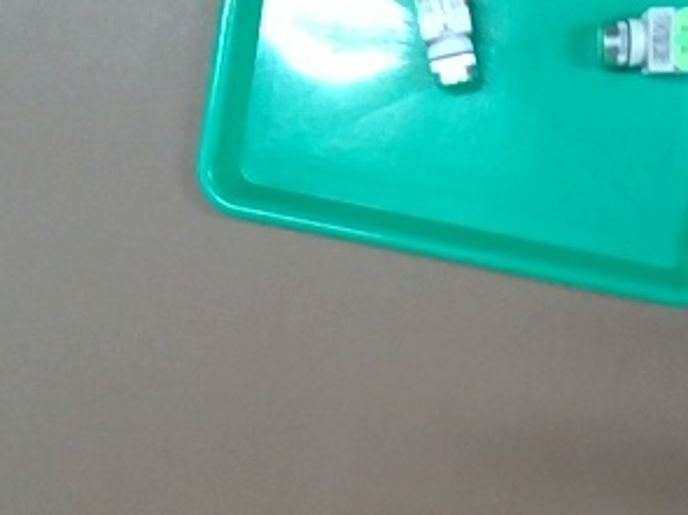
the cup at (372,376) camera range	Not visible
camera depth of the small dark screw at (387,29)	No small dark screw in this image
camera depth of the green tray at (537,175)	22.6 inches
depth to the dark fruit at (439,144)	Can't see any dark fruit
